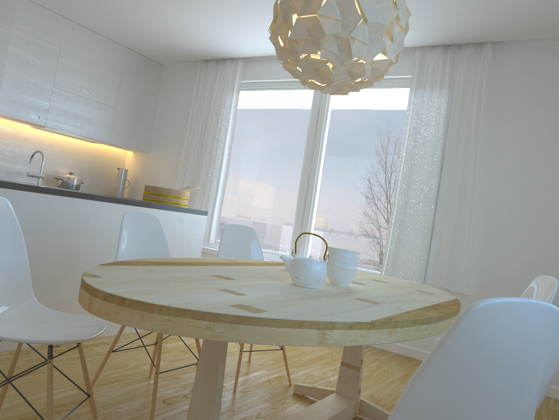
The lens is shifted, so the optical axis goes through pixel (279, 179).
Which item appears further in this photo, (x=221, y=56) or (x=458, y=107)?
(x=221, y=56)

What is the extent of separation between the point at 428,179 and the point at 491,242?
2.33 feet

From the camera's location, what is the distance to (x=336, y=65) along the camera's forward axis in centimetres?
205

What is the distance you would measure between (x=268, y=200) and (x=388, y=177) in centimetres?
134

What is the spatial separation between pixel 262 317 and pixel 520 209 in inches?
129

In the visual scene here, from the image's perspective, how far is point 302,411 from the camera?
89.9 inches

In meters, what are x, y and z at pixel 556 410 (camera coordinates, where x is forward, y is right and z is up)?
(3.21, 1.84, -1.54)

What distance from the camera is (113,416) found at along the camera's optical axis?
7.02 feet

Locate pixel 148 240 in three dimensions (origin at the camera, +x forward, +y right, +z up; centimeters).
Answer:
(264, -72, -34)

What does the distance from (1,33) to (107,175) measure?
2.20 meters

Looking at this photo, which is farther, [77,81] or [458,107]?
[77,81]

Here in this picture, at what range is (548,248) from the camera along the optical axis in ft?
12.1

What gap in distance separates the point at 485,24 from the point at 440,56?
0.57m

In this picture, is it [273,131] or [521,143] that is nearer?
[521,143]

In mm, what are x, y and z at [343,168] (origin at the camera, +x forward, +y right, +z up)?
(4777, 629, 111)

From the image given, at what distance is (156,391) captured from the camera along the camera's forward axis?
2.17 meters

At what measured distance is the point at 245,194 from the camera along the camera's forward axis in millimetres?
5347

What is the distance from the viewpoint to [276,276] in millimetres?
2097

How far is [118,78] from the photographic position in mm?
5657

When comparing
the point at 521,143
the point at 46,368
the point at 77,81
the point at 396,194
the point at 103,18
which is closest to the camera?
the point at 46,368

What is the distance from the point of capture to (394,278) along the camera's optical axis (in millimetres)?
2968

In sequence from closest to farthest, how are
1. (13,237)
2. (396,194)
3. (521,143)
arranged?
(13,237)
(521,143)
(396,194)

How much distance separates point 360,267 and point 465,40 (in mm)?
2198
